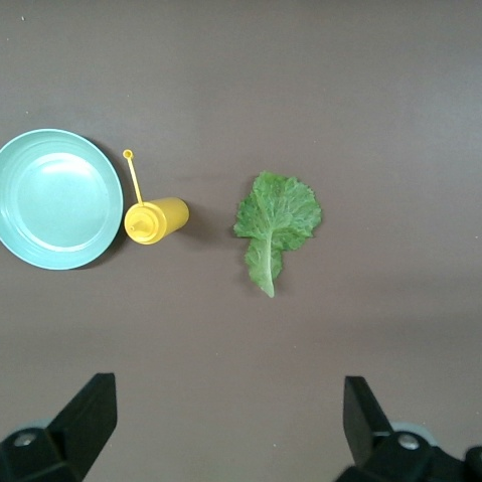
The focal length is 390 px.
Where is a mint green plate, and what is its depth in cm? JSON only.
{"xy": [51, 186], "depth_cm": 56.5}
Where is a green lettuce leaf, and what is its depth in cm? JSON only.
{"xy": [280, 215], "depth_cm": 55.2}
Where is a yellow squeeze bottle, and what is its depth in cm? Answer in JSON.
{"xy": [150, 220], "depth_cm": 42.1}
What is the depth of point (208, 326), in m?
0.60
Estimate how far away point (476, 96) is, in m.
0.54
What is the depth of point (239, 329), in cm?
59.7
